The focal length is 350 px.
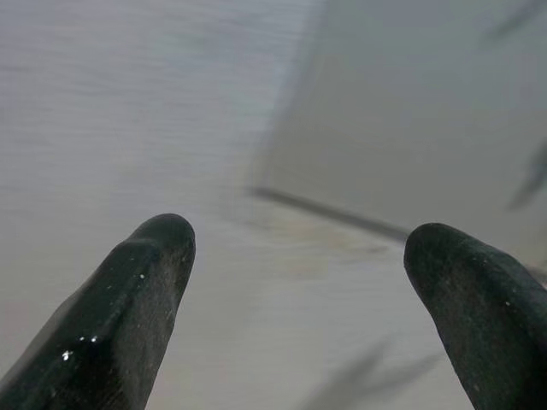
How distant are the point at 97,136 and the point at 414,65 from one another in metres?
0.151

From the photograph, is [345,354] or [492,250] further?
[345,354]

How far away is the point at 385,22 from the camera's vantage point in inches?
5.96

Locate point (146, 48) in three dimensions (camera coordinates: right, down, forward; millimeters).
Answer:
(-56, -66, 146)

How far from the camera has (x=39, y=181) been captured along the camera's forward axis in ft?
0.540

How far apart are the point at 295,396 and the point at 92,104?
0.239 metres

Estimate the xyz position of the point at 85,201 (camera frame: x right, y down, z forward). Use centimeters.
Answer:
(-9.7, -0.1, 17.2)

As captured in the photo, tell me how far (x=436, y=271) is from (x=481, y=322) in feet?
0.065

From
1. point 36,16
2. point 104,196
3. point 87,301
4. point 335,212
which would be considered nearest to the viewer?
point 87,301

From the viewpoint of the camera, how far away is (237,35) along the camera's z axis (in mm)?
148

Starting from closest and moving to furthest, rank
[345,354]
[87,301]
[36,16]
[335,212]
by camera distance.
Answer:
[87,301] → [36,16] → [335,212] → [345,354]

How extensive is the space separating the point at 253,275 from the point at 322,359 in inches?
3.63

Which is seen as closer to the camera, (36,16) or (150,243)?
(150,243)

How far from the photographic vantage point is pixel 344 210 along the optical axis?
19.3cm

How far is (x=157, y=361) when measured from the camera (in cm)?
7.8

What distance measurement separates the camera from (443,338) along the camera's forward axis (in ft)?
0.278

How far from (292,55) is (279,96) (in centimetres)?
1.9

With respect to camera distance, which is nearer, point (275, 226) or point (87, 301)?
point (87, 301)

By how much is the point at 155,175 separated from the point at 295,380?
0.181 meters

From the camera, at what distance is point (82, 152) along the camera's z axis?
161 millimetres

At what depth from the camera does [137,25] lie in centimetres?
14.2

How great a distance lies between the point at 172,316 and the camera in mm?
85

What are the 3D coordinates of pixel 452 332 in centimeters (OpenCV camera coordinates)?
(4.0, 3.0, 8.0)
